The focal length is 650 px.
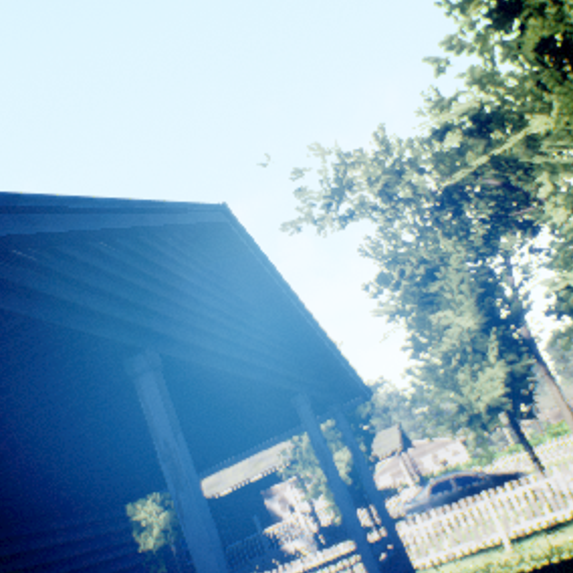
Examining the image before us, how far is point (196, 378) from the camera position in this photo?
693 centimetres

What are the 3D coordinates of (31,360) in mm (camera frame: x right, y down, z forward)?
(-1885, 539, 4668)

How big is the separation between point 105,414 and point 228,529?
31.1 m

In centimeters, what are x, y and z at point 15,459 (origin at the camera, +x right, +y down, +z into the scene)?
(-294, 185, 688)

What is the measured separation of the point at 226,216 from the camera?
8605 mm

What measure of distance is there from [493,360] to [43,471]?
13.3 meters

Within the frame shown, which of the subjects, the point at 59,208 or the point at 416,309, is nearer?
the point at 59,208

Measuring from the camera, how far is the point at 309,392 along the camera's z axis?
10.7 m

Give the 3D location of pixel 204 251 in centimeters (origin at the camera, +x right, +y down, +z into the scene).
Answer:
(-115, -49, 884)

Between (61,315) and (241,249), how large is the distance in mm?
4631

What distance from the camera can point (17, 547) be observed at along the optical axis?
10.1 metres

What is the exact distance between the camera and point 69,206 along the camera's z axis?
3.93m

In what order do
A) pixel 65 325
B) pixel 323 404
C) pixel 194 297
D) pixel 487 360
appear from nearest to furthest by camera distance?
pixel 65 325 < pixel 194 297 < pixel 323 404 < pixel 487 360

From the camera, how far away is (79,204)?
4.09 meters

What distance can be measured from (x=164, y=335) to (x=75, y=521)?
7.33 metres

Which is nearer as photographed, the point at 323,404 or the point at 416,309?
the point at 323,404

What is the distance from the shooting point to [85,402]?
6108mm

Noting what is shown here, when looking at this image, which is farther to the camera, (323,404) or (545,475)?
(545,475)

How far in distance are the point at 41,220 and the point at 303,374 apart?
7.63 meters

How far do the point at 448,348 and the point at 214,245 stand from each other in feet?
40.4

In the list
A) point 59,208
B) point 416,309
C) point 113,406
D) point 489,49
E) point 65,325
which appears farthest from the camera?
point 416,309

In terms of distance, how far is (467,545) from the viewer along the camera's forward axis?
17432mm

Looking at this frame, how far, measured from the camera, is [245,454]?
1332cm
